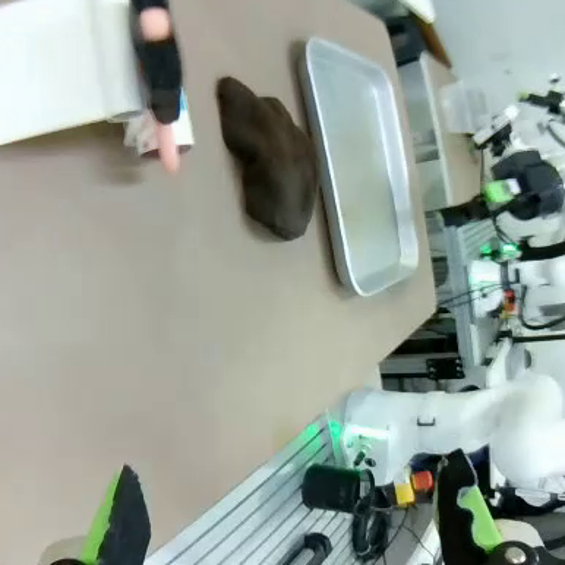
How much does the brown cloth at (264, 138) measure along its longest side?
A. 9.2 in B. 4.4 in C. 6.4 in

C

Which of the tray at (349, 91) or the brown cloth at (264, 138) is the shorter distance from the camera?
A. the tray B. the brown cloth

B

